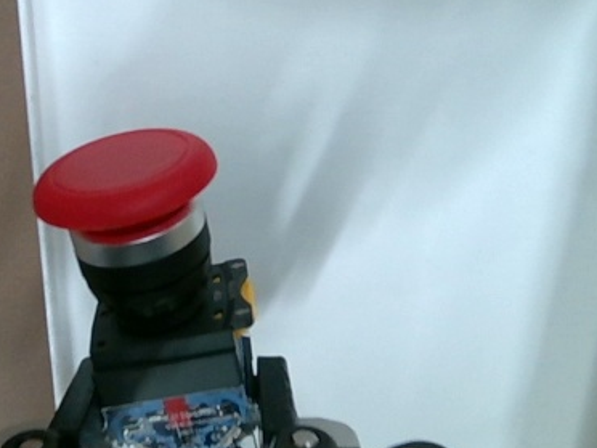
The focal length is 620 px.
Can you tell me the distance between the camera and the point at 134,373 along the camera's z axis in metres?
0.138

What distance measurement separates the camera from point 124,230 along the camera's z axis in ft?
0.411

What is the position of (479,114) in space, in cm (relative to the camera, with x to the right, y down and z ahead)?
(6.7, -4.1, 23.8)

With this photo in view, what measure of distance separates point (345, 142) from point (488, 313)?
99mm

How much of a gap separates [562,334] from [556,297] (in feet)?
0.056

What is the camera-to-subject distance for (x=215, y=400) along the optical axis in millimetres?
143

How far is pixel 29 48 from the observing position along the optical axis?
15.1cm

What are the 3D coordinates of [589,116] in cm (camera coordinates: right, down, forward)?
(10.6, -4.0, 23.8)

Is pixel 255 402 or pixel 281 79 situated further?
pixel 281 79

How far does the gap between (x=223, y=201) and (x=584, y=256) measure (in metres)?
0.145

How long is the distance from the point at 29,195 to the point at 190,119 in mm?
144

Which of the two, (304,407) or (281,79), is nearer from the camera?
(281,79)

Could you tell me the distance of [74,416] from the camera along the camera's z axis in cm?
12.9

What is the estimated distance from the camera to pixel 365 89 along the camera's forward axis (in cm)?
22.7

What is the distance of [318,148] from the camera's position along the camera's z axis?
0.234 meters

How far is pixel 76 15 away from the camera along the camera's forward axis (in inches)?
6.38

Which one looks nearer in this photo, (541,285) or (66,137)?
(66,137)

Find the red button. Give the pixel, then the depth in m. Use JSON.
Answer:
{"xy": [138, 241], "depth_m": 0.124}
